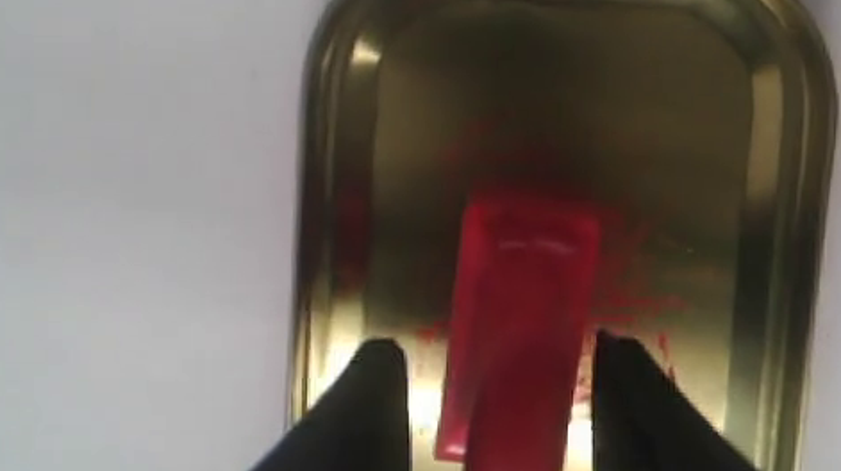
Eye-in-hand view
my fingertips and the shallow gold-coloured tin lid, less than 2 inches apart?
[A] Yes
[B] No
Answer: B
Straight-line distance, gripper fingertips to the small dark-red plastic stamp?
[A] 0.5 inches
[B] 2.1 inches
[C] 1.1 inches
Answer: A
